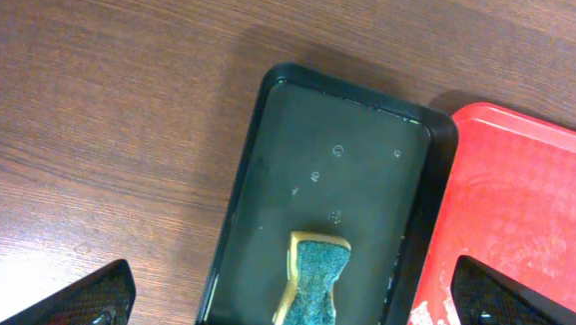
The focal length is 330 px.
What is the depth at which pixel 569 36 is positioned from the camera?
352mm

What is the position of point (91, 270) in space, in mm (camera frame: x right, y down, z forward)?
(-181, 99, 300)

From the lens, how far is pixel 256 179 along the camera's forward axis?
312 mm

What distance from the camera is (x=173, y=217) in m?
0.307

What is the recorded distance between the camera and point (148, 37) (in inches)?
11.85

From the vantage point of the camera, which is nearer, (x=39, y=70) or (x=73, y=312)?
(x=73, y=312)

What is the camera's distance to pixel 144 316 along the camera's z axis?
307 millimetres

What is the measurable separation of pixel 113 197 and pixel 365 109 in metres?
0.254

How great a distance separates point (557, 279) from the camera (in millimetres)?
354

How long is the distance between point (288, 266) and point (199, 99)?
0.587 ft

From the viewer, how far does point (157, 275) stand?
307 millimetres

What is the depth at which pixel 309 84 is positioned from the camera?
1.012 ft

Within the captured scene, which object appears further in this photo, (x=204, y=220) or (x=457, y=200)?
(x=457, y=200)

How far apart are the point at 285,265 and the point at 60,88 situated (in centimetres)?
26.3

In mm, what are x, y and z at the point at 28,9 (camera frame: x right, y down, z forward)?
(-229, -135, 289)

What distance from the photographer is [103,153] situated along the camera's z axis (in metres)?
0.299

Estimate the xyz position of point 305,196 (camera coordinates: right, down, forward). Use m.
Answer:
(0.018, 0.033, 0.318)

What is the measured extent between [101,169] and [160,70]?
106 millimetres

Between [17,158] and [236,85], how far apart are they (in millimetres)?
204

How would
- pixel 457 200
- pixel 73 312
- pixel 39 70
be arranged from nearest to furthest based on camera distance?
1. pixel 73 312
2. pixel 39 70
3. pixel 457 200

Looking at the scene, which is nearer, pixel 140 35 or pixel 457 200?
pixel 140 35

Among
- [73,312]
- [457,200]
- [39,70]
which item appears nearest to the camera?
[73,312]

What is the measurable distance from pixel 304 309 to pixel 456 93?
26.8 centimetres
